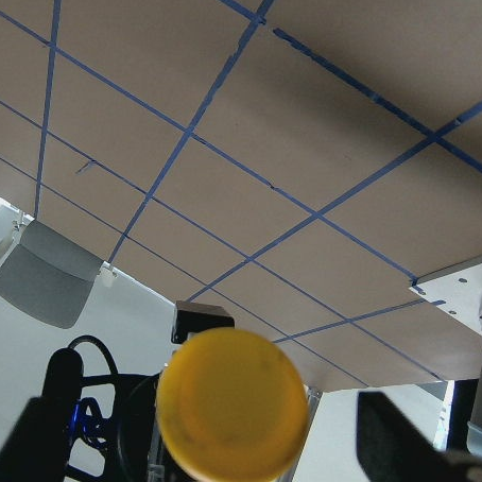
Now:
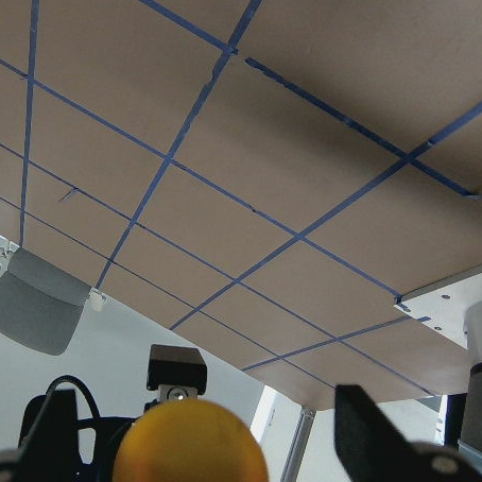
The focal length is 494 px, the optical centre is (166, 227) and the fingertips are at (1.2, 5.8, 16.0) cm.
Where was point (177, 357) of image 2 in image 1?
[203, 310]
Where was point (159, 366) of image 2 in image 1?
[187, 317]
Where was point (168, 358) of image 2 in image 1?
[194, 310]
